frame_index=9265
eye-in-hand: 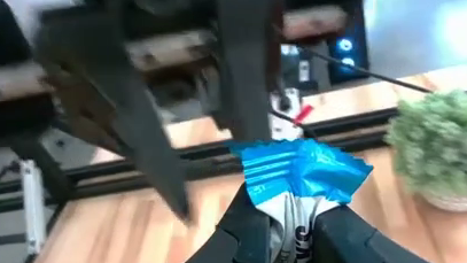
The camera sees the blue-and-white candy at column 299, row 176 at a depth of 89 mm.
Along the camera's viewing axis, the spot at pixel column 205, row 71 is 184 mm out.
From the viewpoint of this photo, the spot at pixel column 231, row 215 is 83 mm away.
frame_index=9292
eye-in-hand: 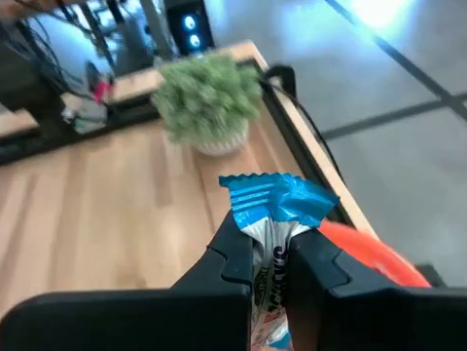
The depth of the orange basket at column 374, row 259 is 212 mm.
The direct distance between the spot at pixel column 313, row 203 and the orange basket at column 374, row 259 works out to 150 mm.
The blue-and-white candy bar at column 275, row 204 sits 91 mm from the camera.
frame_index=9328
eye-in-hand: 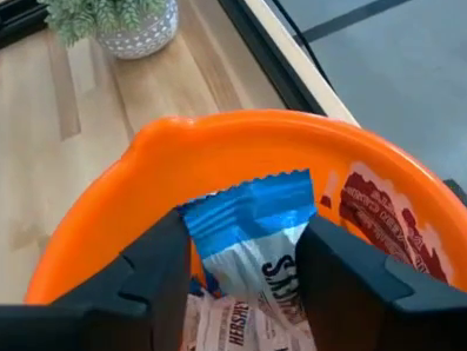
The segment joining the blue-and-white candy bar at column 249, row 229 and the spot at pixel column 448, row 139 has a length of 1277 mm.
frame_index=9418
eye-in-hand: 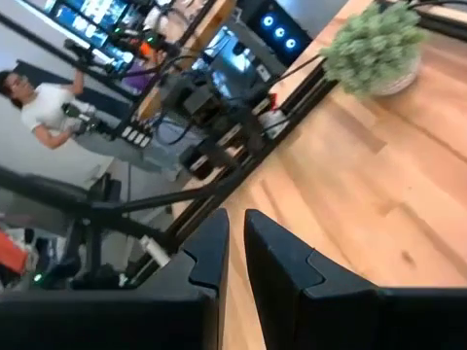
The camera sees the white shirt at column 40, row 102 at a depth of 2413 mm.
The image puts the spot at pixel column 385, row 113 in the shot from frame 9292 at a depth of 1675 mm.
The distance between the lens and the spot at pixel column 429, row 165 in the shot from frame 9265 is 395 mm.
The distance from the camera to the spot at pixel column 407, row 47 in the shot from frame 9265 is 2400 mm.
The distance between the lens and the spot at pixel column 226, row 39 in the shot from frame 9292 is 2556 mm.
